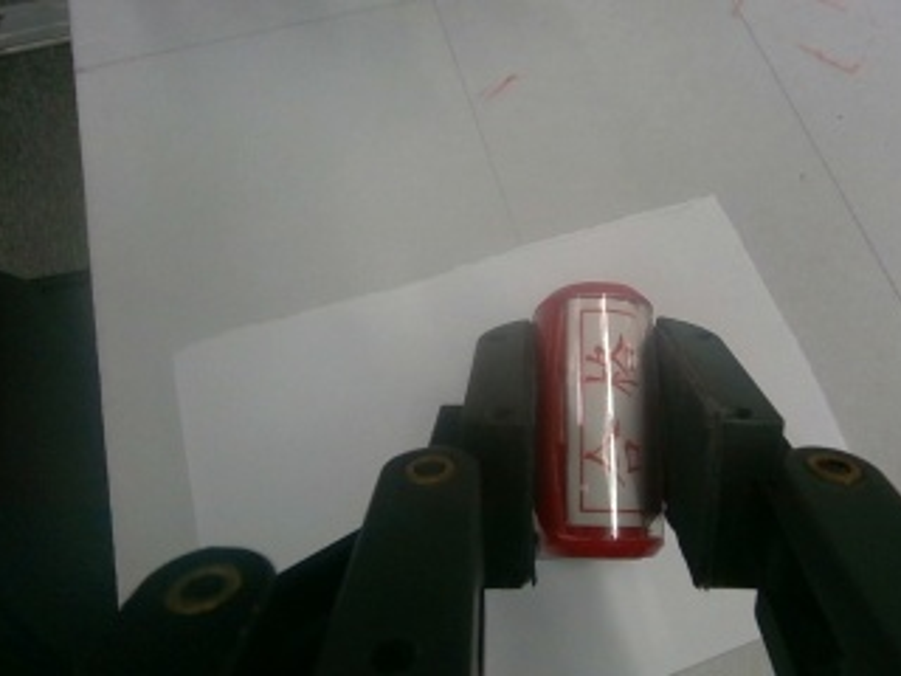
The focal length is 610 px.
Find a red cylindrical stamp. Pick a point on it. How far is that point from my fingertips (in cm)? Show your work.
Where the fingertips would meet: at (588, 373), depth ≈ 11.2 cm
Red cylindrical stamp: at (595, 457), depth ≈ 8.6 cm
Ahead = object depth - fingertip depth = 8.6 - 11.2 = -2.6 cm
Right of the fingertips ≈ -0.1 cm
Down from the fingertips ≈ 1.0 cm
Distance = √(ahead² + right² + down²) = √((-2.6)² + (-0.1)² + 1.0²) = 2.8 cm
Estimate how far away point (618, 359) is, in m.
0.091
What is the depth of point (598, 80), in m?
0.182
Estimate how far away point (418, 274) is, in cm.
15.7
